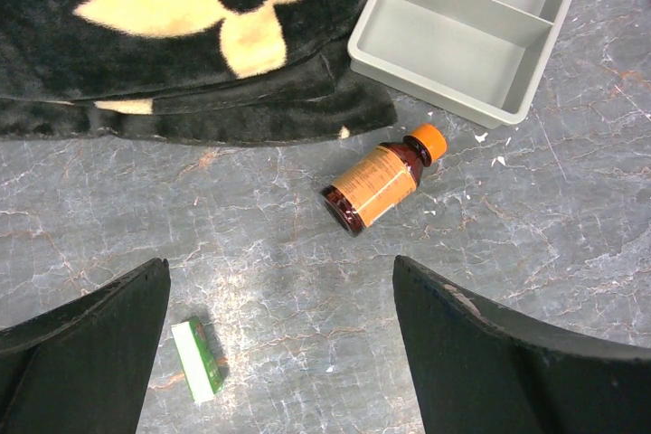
Question: Is the orange cap right of the gripper or left of it? Return JSON.
Answer: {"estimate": "right"}

Question: Which way is the small green box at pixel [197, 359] from the fingertips, left or right, and how far (mm)? A rough figure will do. Return JSON. Positive means left.
Answer: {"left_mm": 61}

Question: From the fingertips, how far forward (along the gripper axis) is the small green box (mm)? A rough figure will do. Return JSON.
Answer: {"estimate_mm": 20}

